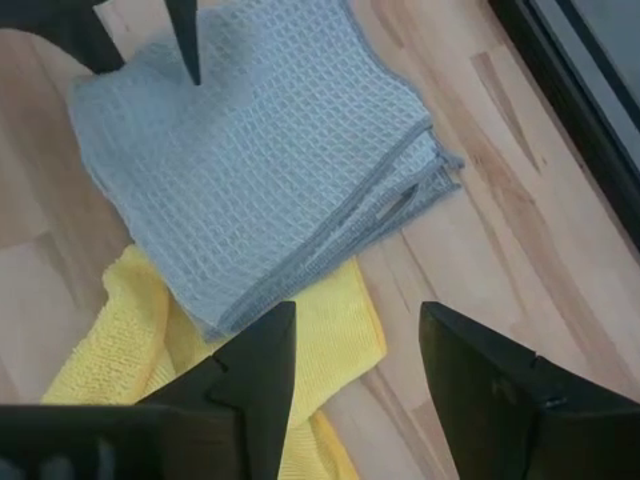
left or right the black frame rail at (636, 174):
Right.
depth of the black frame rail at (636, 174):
32.5 centimetres.
